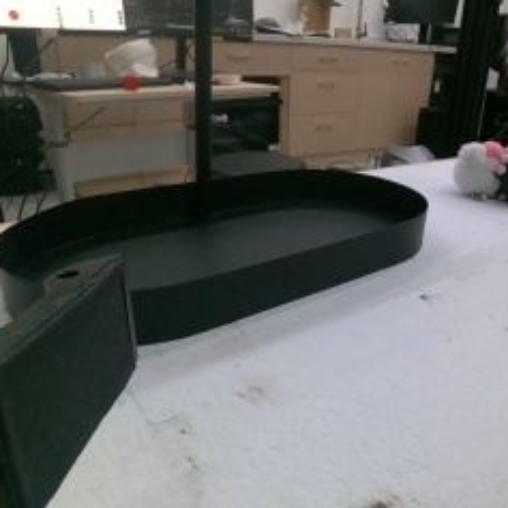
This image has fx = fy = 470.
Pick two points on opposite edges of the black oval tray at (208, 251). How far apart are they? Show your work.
Real size ~ 25.0 cm
Edge pixels: (4, 289), (425, 220)
Size in the image = sqrt((425 - 4)**2 + (289 - 220)**2) = 427 px
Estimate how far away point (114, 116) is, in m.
2.242
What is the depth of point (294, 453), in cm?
16.8
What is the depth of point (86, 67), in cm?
158.1
